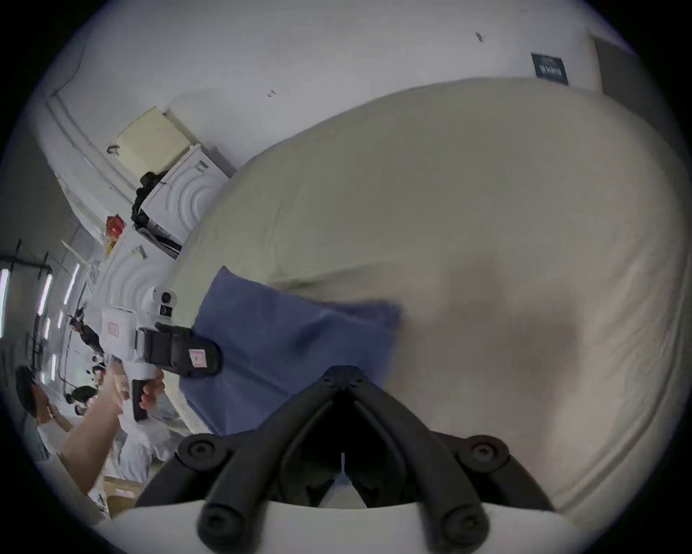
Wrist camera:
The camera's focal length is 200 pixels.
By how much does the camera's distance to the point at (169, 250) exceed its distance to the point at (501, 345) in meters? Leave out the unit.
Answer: 0.742
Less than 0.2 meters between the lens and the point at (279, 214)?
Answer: no
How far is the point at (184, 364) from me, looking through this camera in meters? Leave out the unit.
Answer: 0.165
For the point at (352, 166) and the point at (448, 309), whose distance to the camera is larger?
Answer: point at (352, 166)
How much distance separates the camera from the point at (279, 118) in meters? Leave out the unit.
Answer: 0.838
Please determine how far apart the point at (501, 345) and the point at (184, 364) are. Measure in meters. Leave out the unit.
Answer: 0.297
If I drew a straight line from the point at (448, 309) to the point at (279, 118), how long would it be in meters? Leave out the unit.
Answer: 1.190
